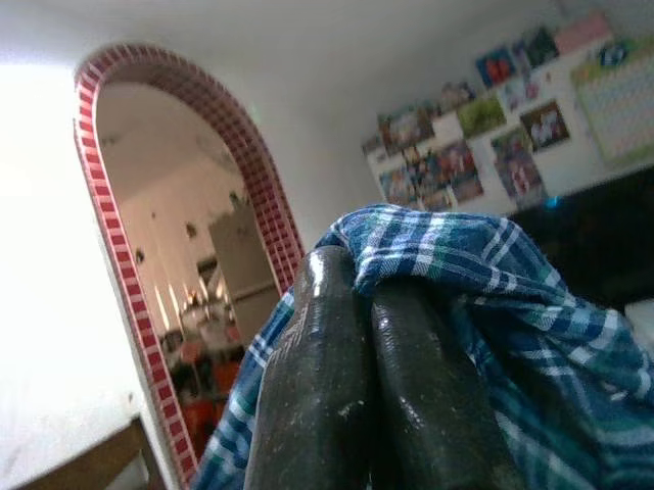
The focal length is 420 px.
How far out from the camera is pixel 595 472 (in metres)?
0.08

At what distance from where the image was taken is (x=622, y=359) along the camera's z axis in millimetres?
83

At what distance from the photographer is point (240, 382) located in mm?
111

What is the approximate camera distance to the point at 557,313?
0.09 metres

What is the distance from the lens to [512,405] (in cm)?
9.2

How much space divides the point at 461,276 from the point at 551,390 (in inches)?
1.35

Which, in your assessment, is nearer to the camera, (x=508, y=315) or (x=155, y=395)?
(x=508, y=315)

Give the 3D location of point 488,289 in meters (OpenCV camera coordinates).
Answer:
(0.032, 0.009, 0.084)

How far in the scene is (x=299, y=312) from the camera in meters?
0.07

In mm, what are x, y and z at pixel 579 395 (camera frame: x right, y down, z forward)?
(52, 31, 86)

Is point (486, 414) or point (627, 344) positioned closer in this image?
point (486, 414)

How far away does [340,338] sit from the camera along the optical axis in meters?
0.06

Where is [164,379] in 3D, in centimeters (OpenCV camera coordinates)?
(-43.4, 34.8, 108.0)

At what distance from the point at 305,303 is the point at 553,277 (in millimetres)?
59

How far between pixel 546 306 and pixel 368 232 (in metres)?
0.04

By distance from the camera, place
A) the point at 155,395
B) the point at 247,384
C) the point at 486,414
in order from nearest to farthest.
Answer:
the point at 486,414 < the point at 247,384 < the point at 155,395

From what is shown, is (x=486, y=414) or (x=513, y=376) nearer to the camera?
(x=486, y=414)

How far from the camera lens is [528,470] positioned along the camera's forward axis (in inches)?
3.32

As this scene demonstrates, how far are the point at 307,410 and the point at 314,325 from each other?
0.044ft

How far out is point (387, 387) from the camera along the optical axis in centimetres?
6.1

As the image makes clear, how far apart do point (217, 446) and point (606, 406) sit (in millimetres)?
90

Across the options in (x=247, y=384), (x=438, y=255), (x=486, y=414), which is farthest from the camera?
(x=247, y=384)
